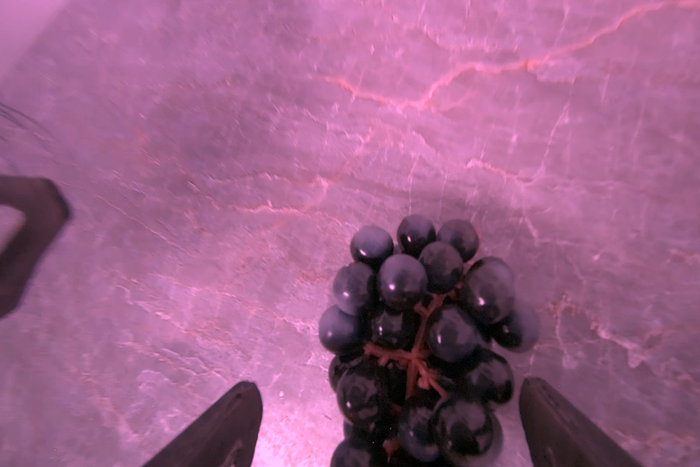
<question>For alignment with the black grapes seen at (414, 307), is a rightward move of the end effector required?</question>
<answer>Yes</answer>
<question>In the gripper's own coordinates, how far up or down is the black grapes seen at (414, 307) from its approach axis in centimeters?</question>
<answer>Jog 1.6 cm up.</answer>
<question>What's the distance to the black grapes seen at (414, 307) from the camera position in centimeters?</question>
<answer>It's about 10.6 cm away.</answer>
